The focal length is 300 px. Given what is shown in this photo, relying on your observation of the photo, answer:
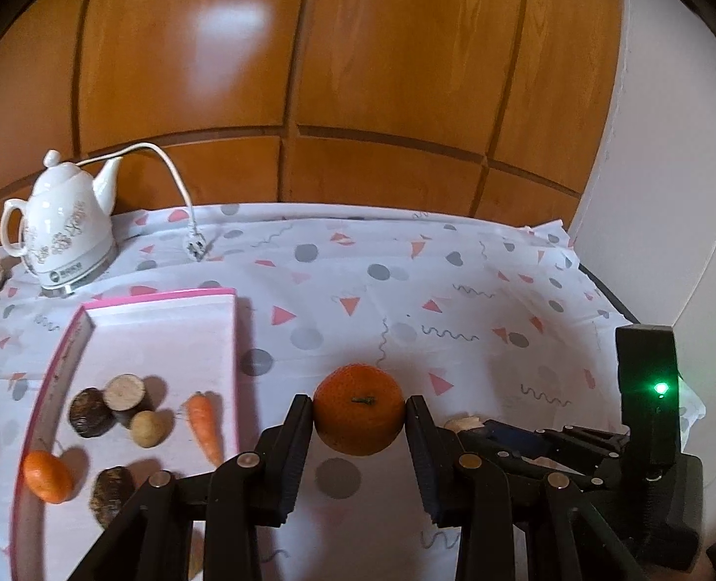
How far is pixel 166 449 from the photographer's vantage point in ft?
0.526

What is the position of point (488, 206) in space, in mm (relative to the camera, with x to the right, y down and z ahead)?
(286, -192, 608)

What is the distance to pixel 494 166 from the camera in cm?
55.2

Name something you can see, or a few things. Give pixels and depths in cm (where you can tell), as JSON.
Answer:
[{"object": "orange mandarin", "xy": [358, 408], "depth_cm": 10.3}, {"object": "carrot", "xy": [205, 427], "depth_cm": 17.0}, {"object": "pale round fruit", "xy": [147, 427], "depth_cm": 15.2}, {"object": "white wall", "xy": [679, 177]}, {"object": "smaller mandarin", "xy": [46, 475]}, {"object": "white teapot", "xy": [62, 227]}]

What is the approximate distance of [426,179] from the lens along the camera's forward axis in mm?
541

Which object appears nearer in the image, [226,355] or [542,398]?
[226,355]

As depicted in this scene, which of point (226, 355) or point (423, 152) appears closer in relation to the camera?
point (226, 355)

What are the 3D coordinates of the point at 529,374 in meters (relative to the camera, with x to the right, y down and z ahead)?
(0.194, 0.091, 0.291)

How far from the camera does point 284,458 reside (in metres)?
0.075

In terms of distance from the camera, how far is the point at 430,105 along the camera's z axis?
0.449 m

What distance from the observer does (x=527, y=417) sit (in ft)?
0.791

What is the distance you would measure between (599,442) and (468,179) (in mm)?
542

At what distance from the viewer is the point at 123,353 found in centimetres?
21.8

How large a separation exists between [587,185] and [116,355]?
1042 mm

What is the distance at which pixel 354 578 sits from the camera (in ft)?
0.380

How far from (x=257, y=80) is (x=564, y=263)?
0.712 meters

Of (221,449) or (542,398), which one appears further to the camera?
(542,398)

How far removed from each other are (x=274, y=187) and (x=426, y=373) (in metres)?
0.384
